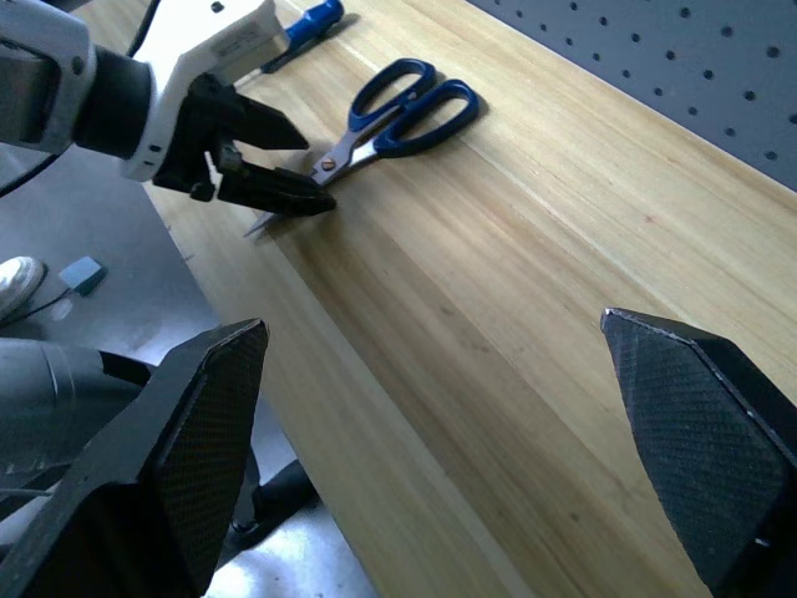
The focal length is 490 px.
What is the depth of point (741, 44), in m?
0.234
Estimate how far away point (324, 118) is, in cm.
35.3
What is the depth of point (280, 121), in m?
0.321
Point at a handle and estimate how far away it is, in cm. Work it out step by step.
Pixel: (402, 67)
Opposite edges: (349, 117), (430, 63)
Apparent size = √((430 - 349)² + (117 - 63)²) = 97 px
True size ≈ 7.1 cm
Distance from the camera = focal length · true size / apparent size = 490 · 7.1 / 97 = 35.9 cm
